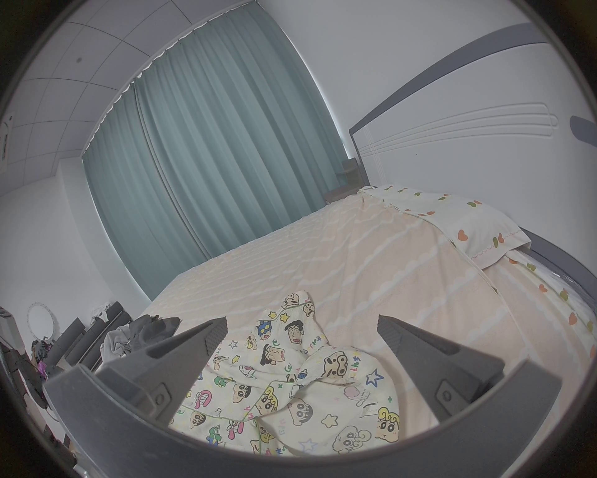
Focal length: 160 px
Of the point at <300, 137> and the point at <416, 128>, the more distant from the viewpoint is the point at <300, 137>.
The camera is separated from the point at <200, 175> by 1355 millimeters.
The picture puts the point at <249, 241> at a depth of 1613 millimeters.
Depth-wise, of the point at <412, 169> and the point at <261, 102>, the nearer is the point at <412, 169>.
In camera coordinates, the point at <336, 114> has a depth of 1088 millimeters.
